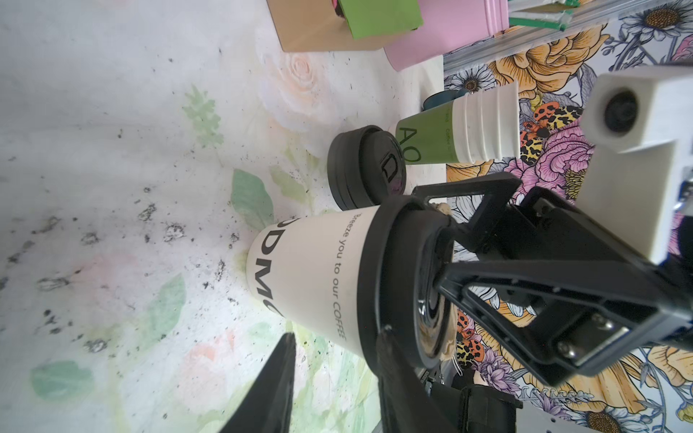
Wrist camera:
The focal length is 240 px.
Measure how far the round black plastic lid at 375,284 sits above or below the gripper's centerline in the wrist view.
0.014m up.
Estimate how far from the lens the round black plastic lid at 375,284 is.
Approx. 0.104m.
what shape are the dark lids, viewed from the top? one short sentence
They are round.
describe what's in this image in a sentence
A black and white robot gripper is at a white paper cup with dark lids on a floral-patterned tabletop, with another dark lid, a stack of green and white cups, a pink container and a brown box nearby.
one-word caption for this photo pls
Cups
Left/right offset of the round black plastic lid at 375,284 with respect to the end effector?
0.017m to the right.
